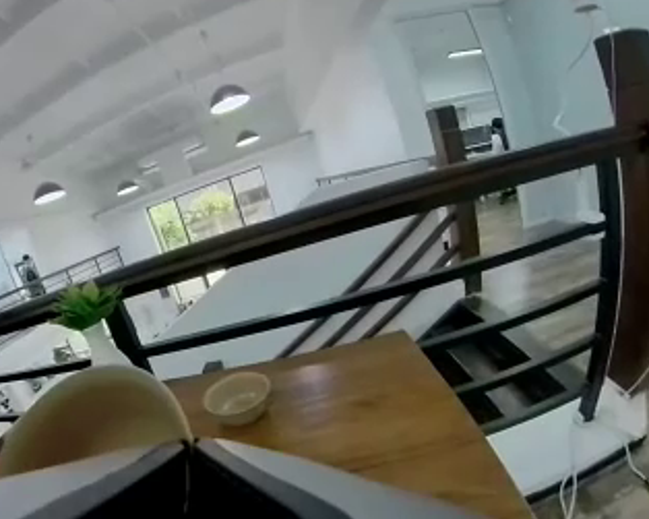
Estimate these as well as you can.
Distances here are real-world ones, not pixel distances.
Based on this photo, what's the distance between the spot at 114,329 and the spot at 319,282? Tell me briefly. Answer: About 5.4 feet.
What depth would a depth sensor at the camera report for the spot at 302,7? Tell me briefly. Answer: Close to 10.6 feet.
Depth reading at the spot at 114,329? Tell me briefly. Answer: Approximately 2.2 feet.
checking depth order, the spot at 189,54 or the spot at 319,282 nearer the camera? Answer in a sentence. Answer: Pretty sure it's the spot at 319,282.
